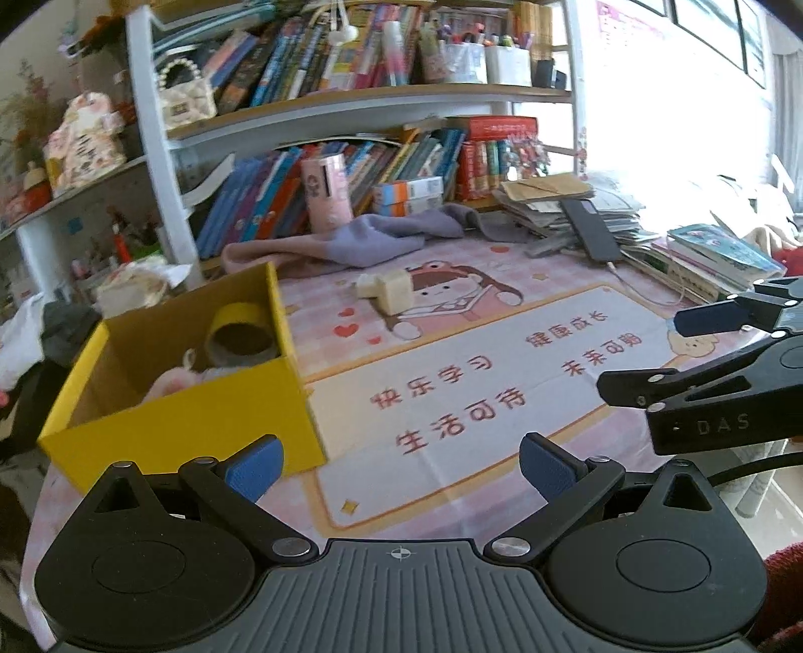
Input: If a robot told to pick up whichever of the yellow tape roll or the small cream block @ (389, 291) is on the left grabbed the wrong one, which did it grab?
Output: The small cream block
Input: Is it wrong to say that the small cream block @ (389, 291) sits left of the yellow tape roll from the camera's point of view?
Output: Yes
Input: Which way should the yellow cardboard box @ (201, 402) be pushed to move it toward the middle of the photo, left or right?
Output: Right
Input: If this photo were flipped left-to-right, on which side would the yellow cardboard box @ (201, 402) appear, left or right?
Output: Right
